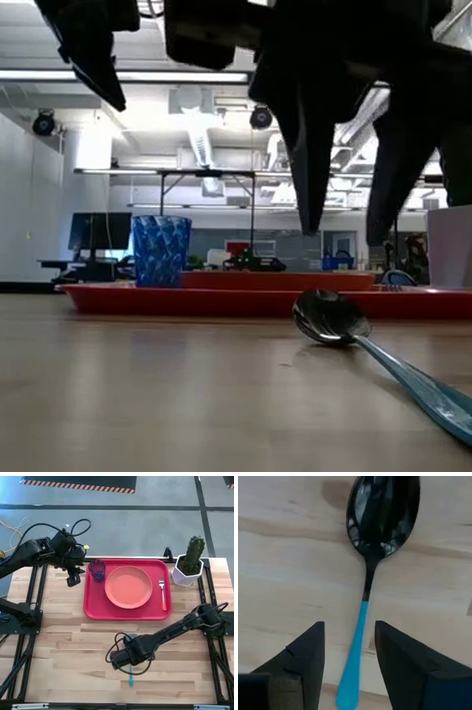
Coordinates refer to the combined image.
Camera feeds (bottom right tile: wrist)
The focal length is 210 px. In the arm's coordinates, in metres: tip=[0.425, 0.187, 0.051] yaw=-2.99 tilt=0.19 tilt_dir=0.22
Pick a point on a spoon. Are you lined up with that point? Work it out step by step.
Spoon: at (369, 585)
Where the gripper would land: (360, 590)
Error right in the picture ≈ 0.006 m
Error up in the picture ≈ 0.005 m
Picture right, in the arm's axes = (cos(yaw), sin(yaw)) = (cos(-2.99), sin(-2.99)) = (-0.989, -0.151)
Picture up, in the arm's axes = (-sin(yaw), cos(yaw)) = (0.151, -0.989)
Move = error right * picture right + error up * picture up = 0.006 * (-0.989, -0.151) + 0.005 * (0.151, -0.989) = (-0.005, -0.006) m
Target = tip + move = (0.425, 0.187) + (-0.005, -0.006) = (0.420, 0.181) m
Length of the move = sqrt((-0.005)^2 + (-0.006)^2) = 0.008 m
Lined up (within 0.02 m)? 0.008 < 0.02, so yes
